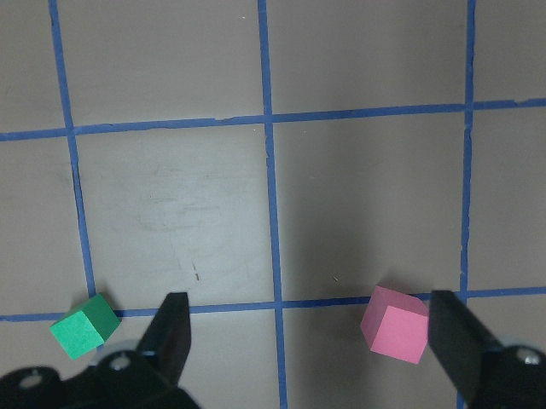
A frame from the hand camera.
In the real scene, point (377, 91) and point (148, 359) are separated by 0.43 meters, point to point.
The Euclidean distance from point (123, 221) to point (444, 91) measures 0.42 meters.
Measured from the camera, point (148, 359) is 0.11 meters away.
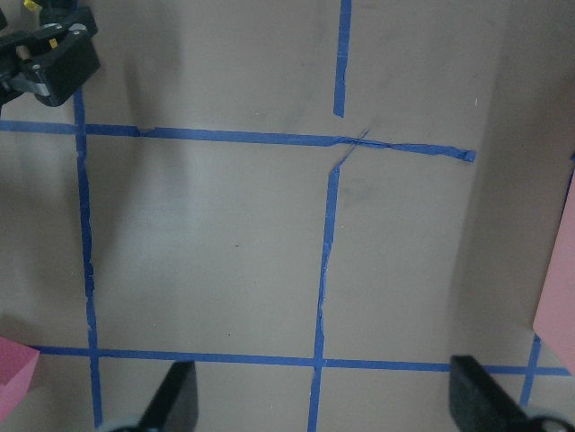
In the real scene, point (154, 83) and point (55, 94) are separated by 0.12 meters, point to point.
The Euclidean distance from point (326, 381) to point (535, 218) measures 0.28 meters.
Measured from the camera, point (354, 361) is 0.45 meters away.
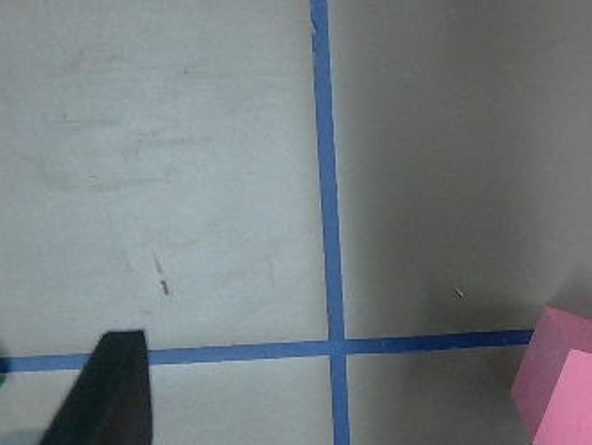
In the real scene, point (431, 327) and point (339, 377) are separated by 0.06 meters, point to point.
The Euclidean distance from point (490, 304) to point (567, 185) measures 0.08 meters.
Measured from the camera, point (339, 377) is 0.52 meters away.
